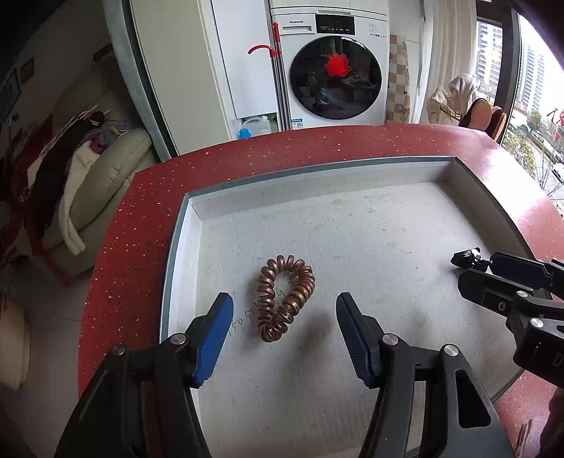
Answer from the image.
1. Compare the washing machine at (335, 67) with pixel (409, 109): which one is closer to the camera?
The washing machine at (335, 67) is nearer the lens.
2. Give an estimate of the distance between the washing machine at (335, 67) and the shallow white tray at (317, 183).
It comes to 104.9 centimetres.
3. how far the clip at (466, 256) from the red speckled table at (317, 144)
My estimate is 22.6 centimetres.
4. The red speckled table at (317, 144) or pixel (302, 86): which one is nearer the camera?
I'd say the red speckled table at (317, 144).
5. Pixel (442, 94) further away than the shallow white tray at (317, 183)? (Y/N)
Y
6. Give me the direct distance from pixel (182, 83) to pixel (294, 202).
My estimate is 79.9 centimetres.
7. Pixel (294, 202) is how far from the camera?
It's roughly 19.8 centimetres from the lens.
